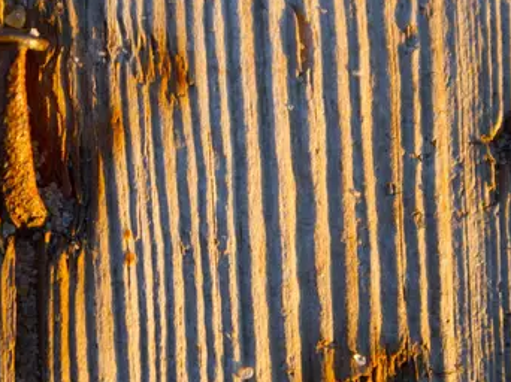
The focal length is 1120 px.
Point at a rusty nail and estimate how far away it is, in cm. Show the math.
Position in the image: (12, 120)
Opposite edges: (2, 27), (26, 227)
Size in the image = sqrt((26 - 2)^2 + (227 - 27)^2) = 201 px
Actual size: about 2.1 cm
Depth = focal length * actual size / size in the image = 1120 * 2.1 / 201 = 11.7 cm
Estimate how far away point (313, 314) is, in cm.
12.3
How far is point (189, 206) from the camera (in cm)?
12.1
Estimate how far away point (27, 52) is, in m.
0.12
